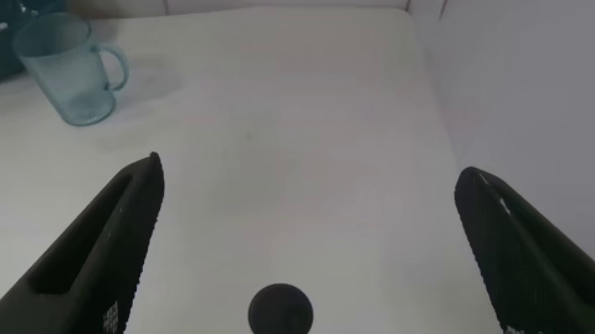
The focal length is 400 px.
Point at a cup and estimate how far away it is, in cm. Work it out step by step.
Position in the image: (73, 93)
Opposite edges: (41, 89), (102, 44)
Span in pixels = √((102 - 41)² + (89 - 44)²) = 76 px
Physical span ≈ 8.5 cm
Distance from the camera = focal length · physical span / span in pixels = 400 · 8.5 / 76 = 44.7 cm
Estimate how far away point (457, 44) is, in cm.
48.3
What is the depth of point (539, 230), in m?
0.092
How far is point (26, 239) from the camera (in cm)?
41.4
